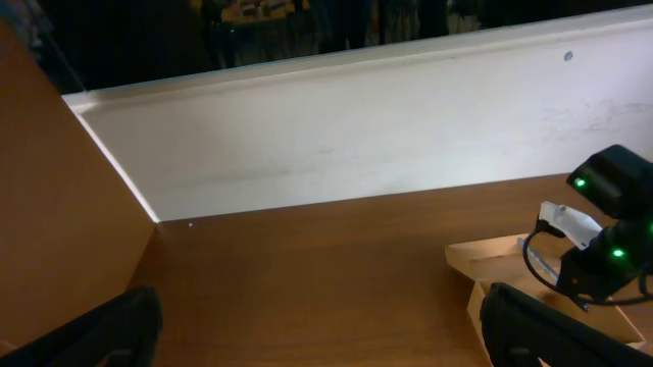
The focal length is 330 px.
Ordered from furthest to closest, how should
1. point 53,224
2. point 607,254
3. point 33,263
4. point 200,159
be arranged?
point 200,159
point 53,224
point 33,263
point 607,254

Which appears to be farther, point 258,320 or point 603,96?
point 603,96

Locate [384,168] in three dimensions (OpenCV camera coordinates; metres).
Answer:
(0.147, -0.040, 0.855)

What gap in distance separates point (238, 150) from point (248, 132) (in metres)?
0.061

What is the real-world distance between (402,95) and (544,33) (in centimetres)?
29.6

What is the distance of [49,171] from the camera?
63.2cm

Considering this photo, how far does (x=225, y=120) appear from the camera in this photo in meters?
0.745

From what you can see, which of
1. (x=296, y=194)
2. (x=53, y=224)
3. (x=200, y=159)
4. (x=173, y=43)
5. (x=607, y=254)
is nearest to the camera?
(x=607, y=254)

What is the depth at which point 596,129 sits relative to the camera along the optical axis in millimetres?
800

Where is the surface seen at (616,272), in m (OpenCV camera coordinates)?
(0.357, 0.109, 0.403)

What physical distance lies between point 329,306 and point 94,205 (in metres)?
0.564

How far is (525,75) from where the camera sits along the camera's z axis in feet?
2.298

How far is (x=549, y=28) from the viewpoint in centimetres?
65.4

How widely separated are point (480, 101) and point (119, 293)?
93.4 cm

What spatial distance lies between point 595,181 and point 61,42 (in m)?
0.970

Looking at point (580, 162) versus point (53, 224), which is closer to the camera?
point (53, 224)

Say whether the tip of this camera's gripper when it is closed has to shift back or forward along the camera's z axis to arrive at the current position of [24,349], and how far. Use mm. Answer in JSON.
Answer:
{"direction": "back", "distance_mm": 35}

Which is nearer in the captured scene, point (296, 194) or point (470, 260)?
point (470, 260)

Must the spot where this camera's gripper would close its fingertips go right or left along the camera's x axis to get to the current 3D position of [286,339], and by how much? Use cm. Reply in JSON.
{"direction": "left", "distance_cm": 7.9}

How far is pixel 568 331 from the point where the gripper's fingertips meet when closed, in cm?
5.8

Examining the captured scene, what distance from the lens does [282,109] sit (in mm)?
731

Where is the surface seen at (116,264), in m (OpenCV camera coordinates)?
(-0.492, 0.188, 0.768)

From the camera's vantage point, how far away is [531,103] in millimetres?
746

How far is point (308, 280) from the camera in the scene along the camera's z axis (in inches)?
29.20

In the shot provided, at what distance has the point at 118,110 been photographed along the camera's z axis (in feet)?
2.361

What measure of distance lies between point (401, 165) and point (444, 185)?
147 millimetres

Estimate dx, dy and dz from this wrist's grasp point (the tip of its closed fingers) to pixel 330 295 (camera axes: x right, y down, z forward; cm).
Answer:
(0.7, 20.4, 61.4)
